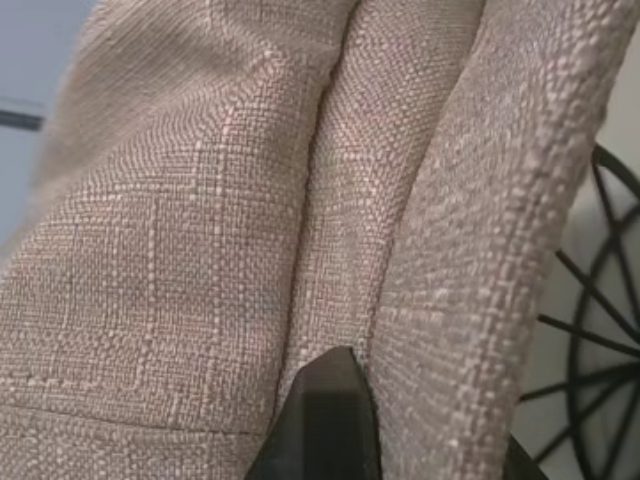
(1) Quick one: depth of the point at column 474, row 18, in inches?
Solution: 5.0 inches
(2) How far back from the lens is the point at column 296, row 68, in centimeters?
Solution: 12.0 centimeters
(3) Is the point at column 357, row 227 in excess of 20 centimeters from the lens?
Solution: nope
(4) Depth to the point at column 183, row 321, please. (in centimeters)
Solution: 10.9 centimeters
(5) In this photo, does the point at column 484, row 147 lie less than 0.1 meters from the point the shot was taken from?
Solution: yep
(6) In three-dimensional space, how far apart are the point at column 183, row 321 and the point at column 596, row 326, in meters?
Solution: 0.233 meters
